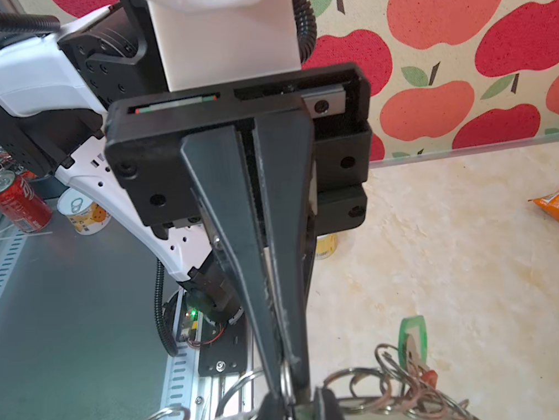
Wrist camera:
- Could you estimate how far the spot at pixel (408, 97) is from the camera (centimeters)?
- About 70.8 centimeters
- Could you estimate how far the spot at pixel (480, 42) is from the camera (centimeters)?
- About 63.0 centimeters
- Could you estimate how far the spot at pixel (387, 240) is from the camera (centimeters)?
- About 65.1 centimeters
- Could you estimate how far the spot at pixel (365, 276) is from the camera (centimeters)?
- About 61.8 centimeters
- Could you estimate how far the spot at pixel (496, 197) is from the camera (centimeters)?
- About 66.8 centimeters
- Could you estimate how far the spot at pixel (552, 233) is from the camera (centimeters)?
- About 60.9 centimeters
